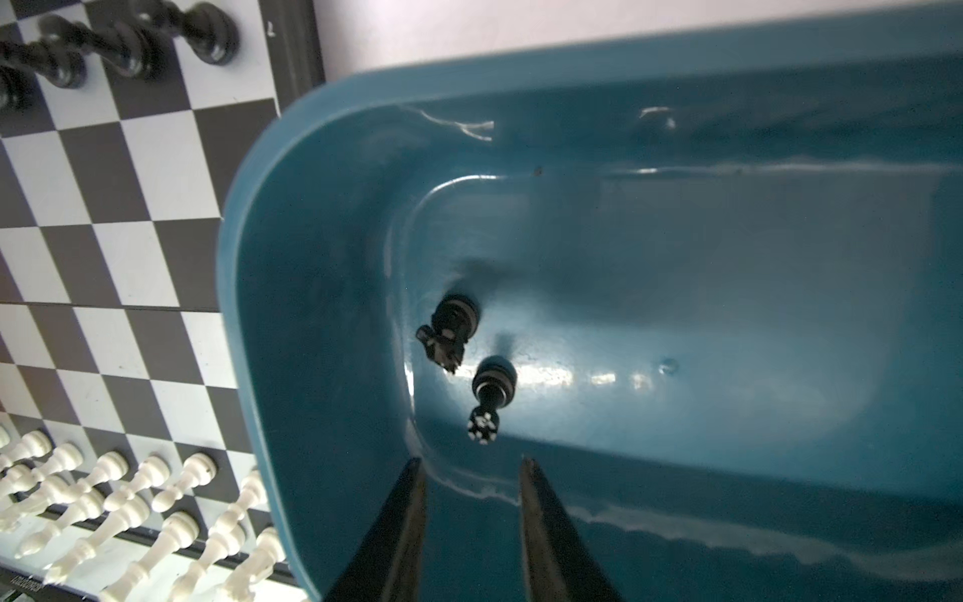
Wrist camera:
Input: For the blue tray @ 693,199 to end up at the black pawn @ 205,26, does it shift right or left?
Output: left
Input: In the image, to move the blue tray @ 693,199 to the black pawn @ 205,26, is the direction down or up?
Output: up
